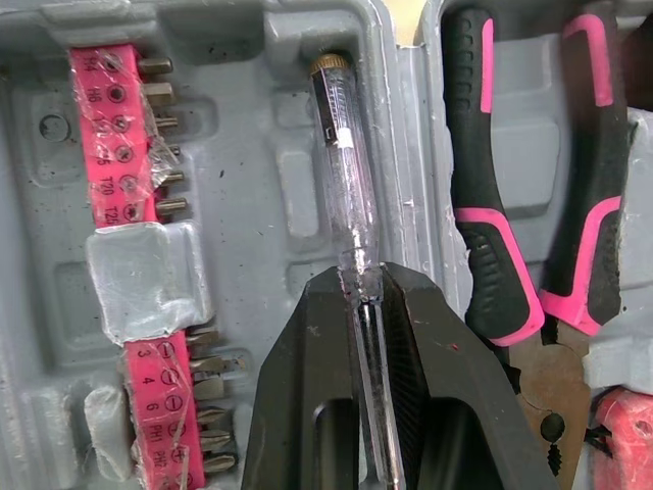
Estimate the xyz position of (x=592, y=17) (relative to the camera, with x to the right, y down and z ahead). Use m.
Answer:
(0.077, -0.067, 0.116)

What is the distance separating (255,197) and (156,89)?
0.039m

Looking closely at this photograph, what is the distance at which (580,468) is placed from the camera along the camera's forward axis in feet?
0.452

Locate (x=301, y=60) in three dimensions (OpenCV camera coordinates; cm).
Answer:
(-0.7, -5.3, 11.3)

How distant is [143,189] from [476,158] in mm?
95

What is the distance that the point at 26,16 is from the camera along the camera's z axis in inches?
3.79

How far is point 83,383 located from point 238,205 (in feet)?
0.226

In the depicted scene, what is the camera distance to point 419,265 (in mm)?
114

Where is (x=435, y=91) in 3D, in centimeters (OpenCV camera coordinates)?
(3.0, -4.4, 11.2)

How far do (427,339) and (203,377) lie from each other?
78mm

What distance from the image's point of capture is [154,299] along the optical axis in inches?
4.35

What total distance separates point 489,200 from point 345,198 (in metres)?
0.045

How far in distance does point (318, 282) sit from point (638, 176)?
114mm

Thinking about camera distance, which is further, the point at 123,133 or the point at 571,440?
the point at 571,440

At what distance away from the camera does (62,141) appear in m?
0.115

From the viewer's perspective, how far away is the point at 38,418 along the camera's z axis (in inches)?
4.35

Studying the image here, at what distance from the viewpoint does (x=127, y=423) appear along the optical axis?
0.114 m

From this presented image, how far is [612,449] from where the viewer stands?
131 mm

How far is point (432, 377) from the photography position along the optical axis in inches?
2.37
